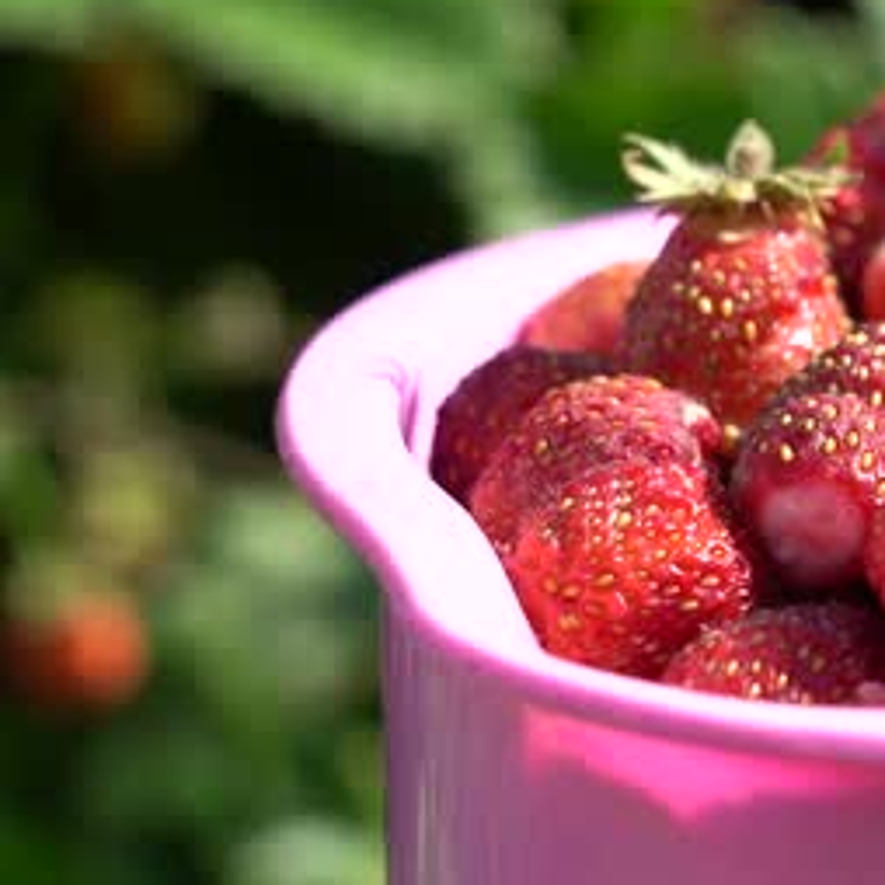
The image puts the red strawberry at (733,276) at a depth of 16in.
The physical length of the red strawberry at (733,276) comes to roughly 1in.
